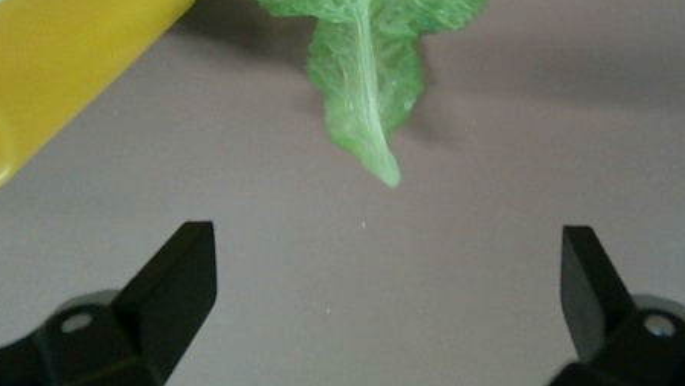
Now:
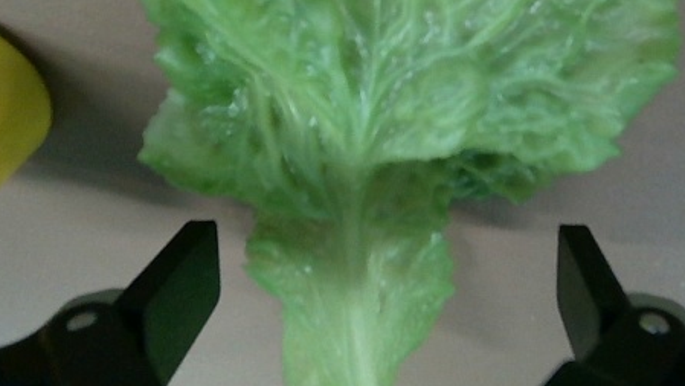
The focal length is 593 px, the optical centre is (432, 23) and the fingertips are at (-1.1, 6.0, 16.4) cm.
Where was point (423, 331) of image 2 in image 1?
[406, 110]
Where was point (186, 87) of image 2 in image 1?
out of view
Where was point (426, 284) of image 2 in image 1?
[407, 77]
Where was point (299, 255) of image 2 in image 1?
[336, 50]
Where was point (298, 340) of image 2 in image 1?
[335, 105]
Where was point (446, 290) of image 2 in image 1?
[418, 86]
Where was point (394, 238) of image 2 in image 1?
[387, 45]
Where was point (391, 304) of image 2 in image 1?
[387, 85]
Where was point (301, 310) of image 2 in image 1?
[336, 85]
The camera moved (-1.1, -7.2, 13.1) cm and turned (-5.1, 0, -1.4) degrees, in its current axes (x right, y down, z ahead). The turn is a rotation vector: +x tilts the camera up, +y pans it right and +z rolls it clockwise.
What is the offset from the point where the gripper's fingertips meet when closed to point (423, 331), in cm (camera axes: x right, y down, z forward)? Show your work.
Match in image 1: (406, 110)
Lens distortion: small
With the camera's turn undone = (406, 110) rotated by (5.1, 0, 1.4) degrees = (405, 56)
Disparity in y = 56 − 331 = -275 px
Pixels from centre = 56 − 23 = 33 px
Depth = (focal length × move down − pixels from centre × move ahead) / disparity = (593 × (-7.2) − 33 × 13.1) / (-275) = (-4269.6 − 432.3) / (-275) = -4701.9 / (-275) = 17.1 cm
Right of the camera = (x − centre x) × depth / focal length = (423 − 432) × 17.1 / 593 = -0.3 cm
Down from the camera = (y − centre y) × depth / focal length = (331 − 23) × 17.1 / 593 = 8.9 cm
Offset = (right, down, depth) − fingertips = (-0.3, 8.9, 17.1) − (-1.1, 6.0, 16.4) = (0.8, 2.9, 0.7) cm
Between the fingers? no
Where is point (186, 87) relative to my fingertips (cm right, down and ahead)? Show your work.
Match in image 1: out of view, so can't triangulate
Depth ≈ 14.4 cm
Right of the camera = (x − centre x) × depth / focal length = (186 − 432) × 14.4 / 593 = -6.0 cm
Down from the camera = (y − centre y) × depth / focal length = (87 − 23) × 14.4 / 593 = 1.6 cm
Offset = (right, down, depth) − fingertips = (-6.0, 1.6, 14.4) − (-1.1, 6.0, 16.4) = (-4.9, -4.4, -2.0) cm
Between the fingers? no
